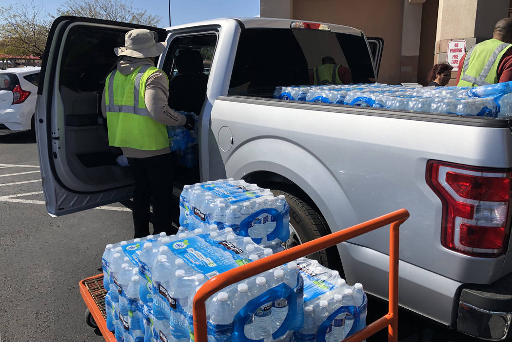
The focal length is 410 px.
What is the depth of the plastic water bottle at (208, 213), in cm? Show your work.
Opposite edges: (210, 194), (201, 227)
Physical size ≈ 20.7 cm
Apparent size = √((210 - 201)² + (227 - 194)²) = 34 px
Depth = focal length × physical size / apparent size = 410 × 20.7 / 34 = 249.6 cm
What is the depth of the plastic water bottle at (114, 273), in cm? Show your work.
Opposite edges: (118, 252), (112, 300)
Physical size ≈ 26.1 cm
Apparent size = √((118 - 112)² + (300 - 252)²) = 48 px
Depth = focal length × physical size / apparent size = 410 × 26.1 / 48 = 222.9 cm
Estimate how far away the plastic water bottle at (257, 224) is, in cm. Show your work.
Opposite edges: (261, 199), (256, 243)
Physical size ≈ 26.6 cm
Apparent size = √((261 - 256)² + (243 - 199)²) = 44 px
Depth = focal length × physical size / apparent size = 410 × 26.6 / 44 = 247.9 cm
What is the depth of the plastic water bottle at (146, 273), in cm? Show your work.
Opposite edges: (146, 242), (145, 304)
Physical size ≈ 29.6 cm
Apparent size = √((146 - 145)² + (304 - 242)²) = 62 px
Depth = focal length × physical size / apparent size = 410 × 29.6 / 62 = 195.7 cm
